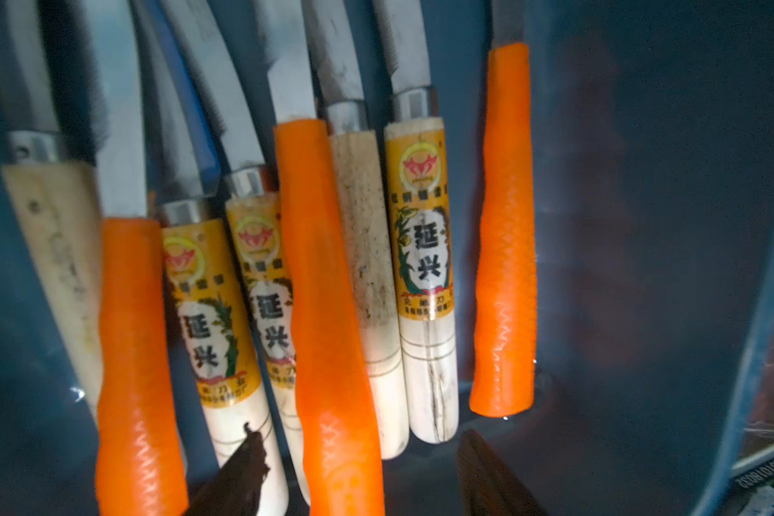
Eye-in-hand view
How far left/right, up/down and in/out from the fingertips is the orange handle @ 331,328? Give it in centimeters.
Answer:
left: 0.9 cm, up: 3.1 cm, forward: 1.4 cm
